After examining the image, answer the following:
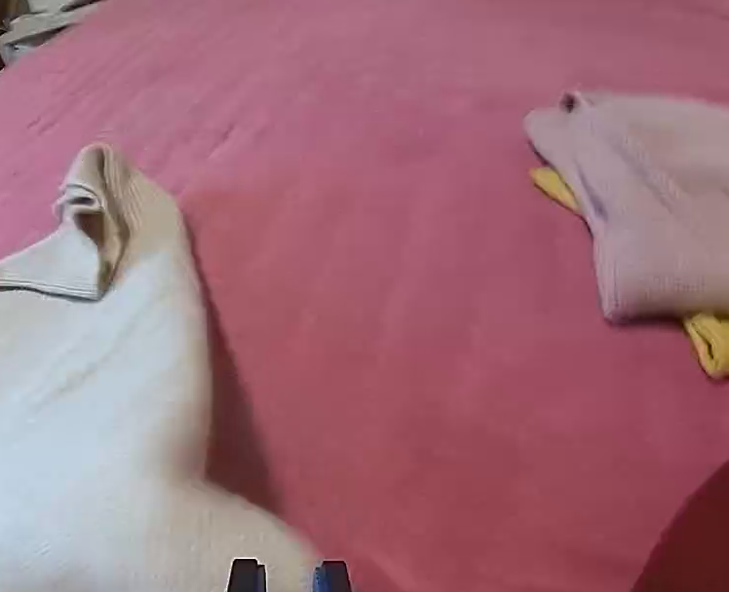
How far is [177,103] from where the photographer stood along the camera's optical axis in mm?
739

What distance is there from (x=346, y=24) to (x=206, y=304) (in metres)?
0.685

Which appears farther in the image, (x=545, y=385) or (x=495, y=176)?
(x=495, y=176)

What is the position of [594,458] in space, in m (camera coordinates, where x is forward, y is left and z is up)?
(0.297, -0.124, -0.080)

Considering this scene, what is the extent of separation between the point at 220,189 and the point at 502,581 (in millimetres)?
415

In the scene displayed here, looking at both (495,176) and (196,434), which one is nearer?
(196,434)

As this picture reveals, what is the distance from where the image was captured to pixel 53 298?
424 millimetres

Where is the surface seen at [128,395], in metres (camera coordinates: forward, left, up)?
(0.332, 0.137, -0.056)

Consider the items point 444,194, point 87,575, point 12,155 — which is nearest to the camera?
point 87,575

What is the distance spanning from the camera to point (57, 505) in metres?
0.272

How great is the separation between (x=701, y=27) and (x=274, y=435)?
107.1 centimetres

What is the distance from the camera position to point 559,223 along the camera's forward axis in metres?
0.444

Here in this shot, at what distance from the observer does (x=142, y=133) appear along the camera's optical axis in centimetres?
68.2

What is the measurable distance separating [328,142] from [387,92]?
0.140m

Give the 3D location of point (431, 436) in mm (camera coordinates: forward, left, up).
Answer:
(320, -37, -75)

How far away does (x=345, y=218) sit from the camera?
47.6 cm

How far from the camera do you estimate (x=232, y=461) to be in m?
0.321

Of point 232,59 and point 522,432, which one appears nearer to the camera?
point 522,432

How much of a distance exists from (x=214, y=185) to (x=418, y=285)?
240 millimetres

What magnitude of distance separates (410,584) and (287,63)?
2.344 ft

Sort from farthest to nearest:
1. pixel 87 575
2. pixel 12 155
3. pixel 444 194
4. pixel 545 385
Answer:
pixel 12 155 > pixel 444 194 > pixel 545 385 > pixel 87 575

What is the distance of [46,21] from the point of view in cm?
191.1

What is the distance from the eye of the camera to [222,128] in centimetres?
65.1
